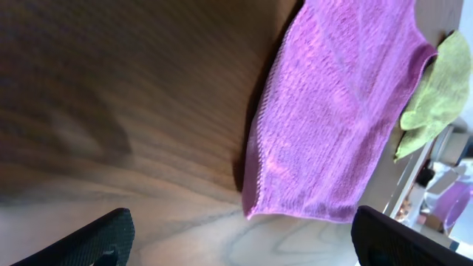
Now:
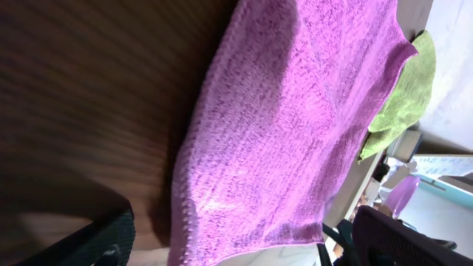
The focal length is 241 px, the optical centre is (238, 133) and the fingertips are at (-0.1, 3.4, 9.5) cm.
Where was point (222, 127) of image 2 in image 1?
[275, 108]
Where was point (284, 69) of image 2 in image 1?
[315, 70]
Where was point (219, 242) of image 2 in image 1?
[271, 196]
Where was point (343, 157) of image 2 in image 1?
[372, 147]
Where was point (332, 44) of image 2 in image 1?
[352, 51]
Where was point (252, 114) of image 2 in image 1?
[294, 101]
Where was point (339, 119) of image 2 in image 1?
[366, 112]
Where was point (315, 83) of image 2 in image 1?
[339, 80]
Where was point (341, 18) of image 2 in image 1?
[357, 32]
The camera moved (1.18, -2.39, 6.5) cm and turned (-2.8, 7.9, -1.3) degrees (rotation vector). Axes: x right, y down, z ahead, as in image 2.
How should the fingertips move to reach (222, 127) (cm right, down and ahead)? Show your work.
Same point in image 1: (275, 108)
Lens distortion: small
Corrected for the turn = (275, 108) rotated by (2.8, -7.9, 1.3) degrees = (242, 97)
Disparity in y = 97 - 127 = -30 px
Pixels from centre = 97 - 133 = -36 px
Depth = (focal length * move down - pixels from centre * move ahead) / disparity = (241 * (-2.39) - (-36) * 6.5) / (-30) = (-575.99 - (-234)) / (-30) = -341.99 / (-30) = 11.4 cm
Right of the camera = (x - centre x) * depth / focal length = (222 - 238) * 11.4 / 241 = -0.8 cm
Down from the camera = (y - centre y) * depth / focal length = (127 - 133) * 11.4 / 241 = -0.3 cm
Offset = (right, down, depth) - fingertips = (-0.8, -0.3, 11.4) - (-0.1, 3.4, 9.5) = (-0.7, -3.7, 1.9) cm
Between the fingers? no
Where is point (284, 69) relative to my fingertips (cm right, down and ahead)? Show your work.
Same point in image 1: (315, 70)
Lens distortion: small
Corrected for the turn = (315, 70) rotated by (2.8, -7.9, 1.3) degrees = (282, 61)
Disparity in y = 61 - 69 = -8 px, too small to triangulate
Depth by eye ≈ 13.4 cm
Right of the camera = (x - centre x) * depth / focal length = (284 - 238) * 13.4 / 241 = 2.6 cm
Down from the camera = (y - centre y) * depth / focal length = (69 - 133) * 13.4 / 241 = -3.6 cm
Offset = (right, down, depth) - fingertips = (2.6, -3.6, 13.4) - (-0.1, 3.4, 9.5) = (2.7, -7.0, 3.9) cm
Between the fingers? no
